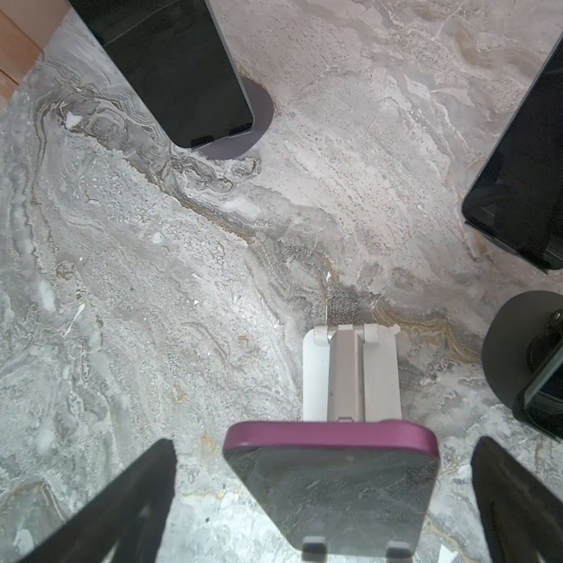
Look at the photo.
Question: How far does the arm still need to advance before the fingertips are even with the phone at pixel (x=331, y=491)? Roughly is fine. Answer in a sentence.
Answer: The remaining forward travel before the fingers are even with the phone at pixel (x=331, y=491) is 1 centimeter.

Question: how far to strafe and how far to raise or lower to aim at the phone at pixel (x=331, y=491)
Roughly is fine. Answer in a sentence.
Answer: The lateral and vertical move bringing the gripper in line with the phone at pixel (x=331, y=491) is 0 centimeters right and 3 centimeters down.

Question: What's the spacing between the jaw tips and the white stand at pixel (x=350, y=376)? Roughly is fine. Answer in a sentence.
Answer: The gap between the jaw tips and the white stand at pixel (x=350, y=376) is about 10 centimeters.

